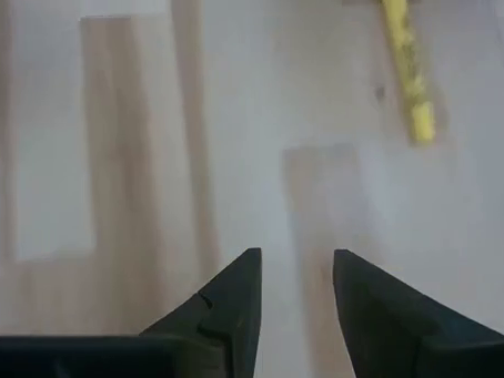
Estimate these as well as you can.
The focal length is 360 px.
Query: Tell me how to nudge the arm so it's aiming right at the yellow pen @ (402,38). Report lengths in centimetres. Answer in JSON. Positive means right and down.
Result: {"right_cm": 6.2, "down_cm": -7.0}
